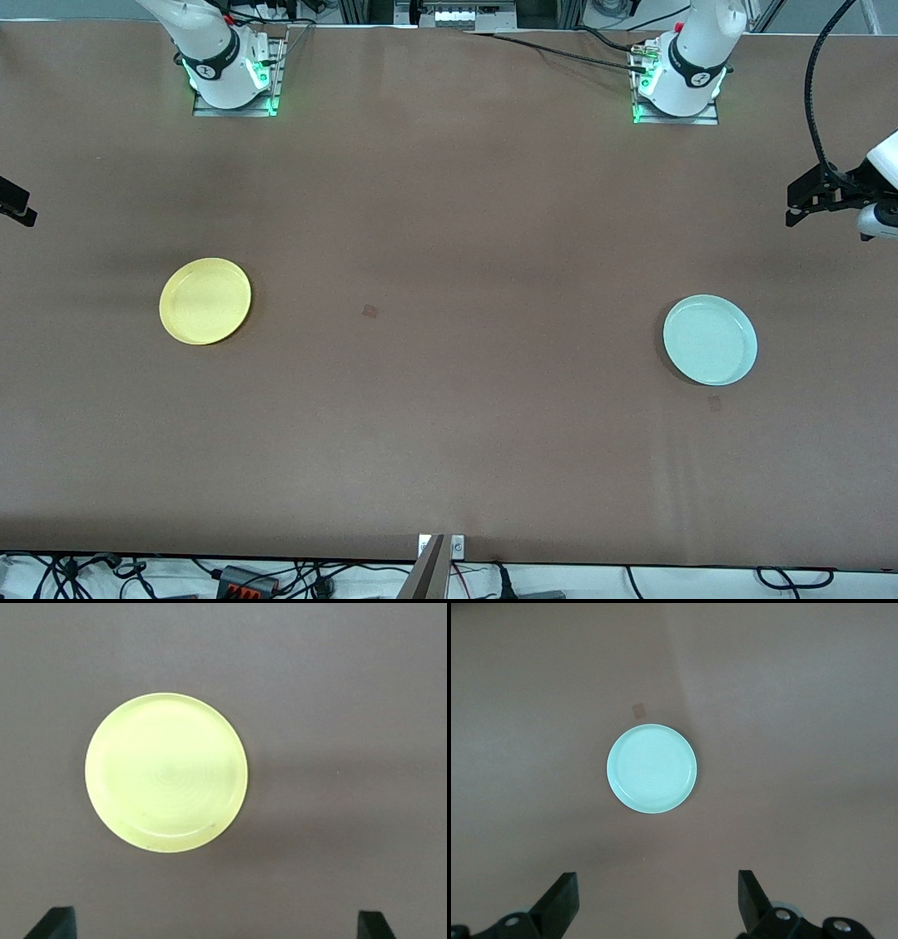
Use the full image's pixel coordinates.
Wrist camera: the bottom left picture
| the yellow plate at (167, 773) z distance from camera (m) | 0.559 |
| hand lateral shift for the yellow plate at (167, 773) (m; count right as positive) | -0.085 |
